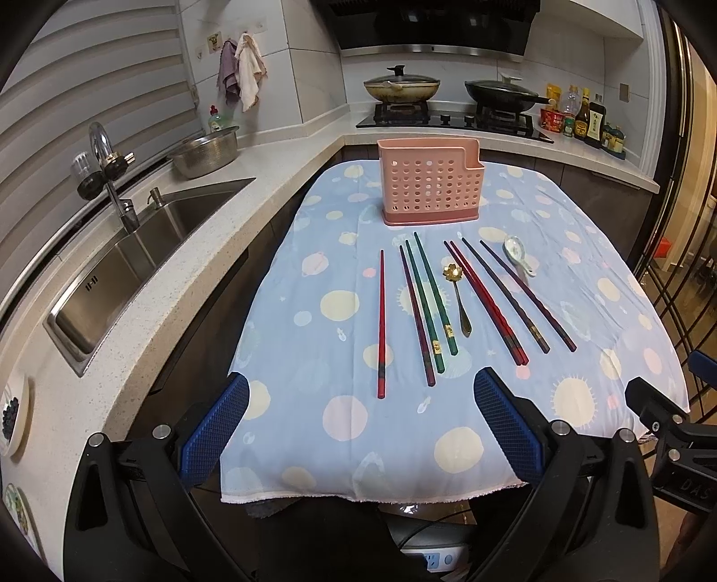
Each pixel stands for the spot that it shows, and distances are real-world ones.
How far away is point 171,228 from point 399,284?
736 millimetres

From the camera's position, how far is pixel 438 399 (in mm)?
256

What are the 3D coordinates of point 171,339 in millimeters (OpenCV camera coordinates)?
(-248, 64, 298)

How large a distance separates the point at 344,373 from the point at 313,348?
5.0cm

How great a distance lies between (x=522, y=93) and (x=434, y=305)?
98.4 cm

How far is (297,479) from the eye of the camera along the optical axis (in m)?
0.218

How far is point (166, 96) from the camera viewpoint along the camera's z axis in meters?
0.653

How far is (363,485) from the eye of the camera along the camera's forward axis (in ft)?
0.690

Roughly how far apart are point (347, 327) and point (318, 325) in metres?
0.037

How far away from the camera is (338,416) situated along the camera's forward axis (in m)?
0.256

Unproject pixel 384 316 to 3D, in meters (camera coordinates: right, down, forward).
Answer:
(0.031, 0.032, 0.339)

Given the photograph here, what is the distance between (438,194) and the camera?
445mm

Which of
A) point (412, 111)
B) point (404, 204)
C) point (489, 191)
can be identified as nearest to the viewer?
point (404, 204)

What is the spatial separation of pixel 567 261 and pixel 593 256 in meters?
0.085

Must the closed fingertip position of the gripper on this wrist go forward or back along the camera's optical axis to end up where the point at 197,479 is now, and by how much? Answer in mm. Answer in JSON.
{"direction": "back", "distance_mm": 73}

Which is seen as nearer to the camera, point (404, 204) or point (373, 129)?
point (404, 204)

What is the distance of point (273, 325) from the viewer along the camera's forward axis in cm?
34.8

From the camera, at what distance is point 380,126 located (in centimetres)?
88.9

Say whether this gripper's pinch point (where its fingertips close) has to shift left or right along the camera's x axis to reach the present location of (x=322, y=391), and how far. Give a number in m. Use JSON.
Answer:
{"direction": "left", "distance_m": 0.039}

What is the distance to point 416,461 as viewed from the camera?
0.704ft

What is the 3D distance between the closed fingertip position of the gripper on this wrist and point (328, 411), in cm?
16.0

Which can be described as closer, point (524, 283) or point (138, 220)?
point (524, 283)

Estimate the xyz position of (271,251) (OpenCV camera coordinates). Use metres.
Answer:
(-0.181, -0.079, 0.543)

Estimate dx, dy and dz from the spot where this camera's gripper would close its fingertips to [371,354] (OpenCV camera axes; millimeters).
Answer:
(14, 37, 174)

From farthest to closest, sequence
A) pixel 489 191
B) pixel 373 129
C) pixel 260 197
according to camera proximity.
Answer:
pixel 373 129
pixel 489 191
pixel 260 197

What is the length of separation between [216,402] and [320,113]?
3.856ft

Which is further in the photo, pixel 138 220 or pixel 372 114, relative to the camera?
pixel 372 114
